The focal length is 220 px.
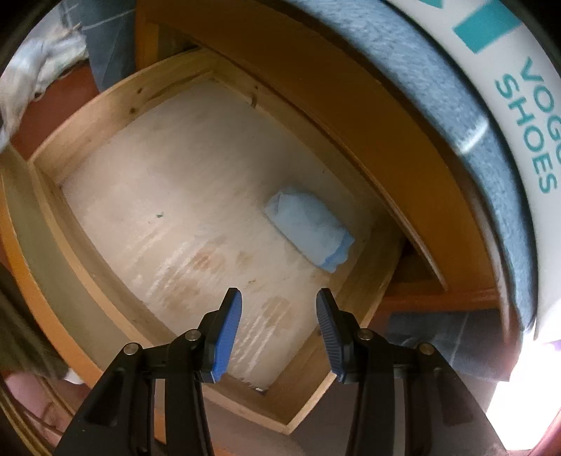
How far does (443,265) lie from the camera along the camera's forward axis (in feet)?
0.390

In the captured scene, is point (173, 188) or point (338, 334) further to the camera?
point (173, 188)

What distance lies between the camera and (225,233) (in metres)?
0.213

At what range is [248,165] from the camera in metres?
0.239

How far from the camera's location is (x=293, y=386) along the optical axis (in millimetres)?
167

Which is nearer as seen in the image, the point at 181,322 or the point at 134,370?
the point at 134,370

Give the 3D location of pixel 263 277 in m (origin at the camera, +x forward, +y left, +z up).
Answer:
(0.218, 0.016, -0.040)

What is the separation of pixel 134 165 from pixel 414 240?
0.271 metres

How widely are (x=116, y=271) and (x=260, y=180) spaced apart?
0.184m

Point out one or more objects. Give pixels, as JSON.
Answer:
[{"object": "drawer", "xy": [88, 225]}]

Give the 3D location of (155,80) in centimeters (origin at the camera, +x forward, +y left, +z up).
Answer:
(17.0, 14.5, 18.4)

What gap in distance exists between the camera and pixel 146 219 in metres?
0.185

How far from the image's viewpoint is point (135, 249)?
0.573ft

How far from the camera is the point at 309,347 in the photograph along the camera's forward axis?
20.3 cm

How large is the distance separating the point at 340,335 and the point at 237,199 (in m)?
0.183

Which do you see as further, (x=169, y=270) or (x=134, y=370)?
(x=169, y=270)

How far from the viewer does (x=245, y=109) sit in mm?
255

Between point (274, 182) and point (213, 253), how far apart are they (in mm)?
109
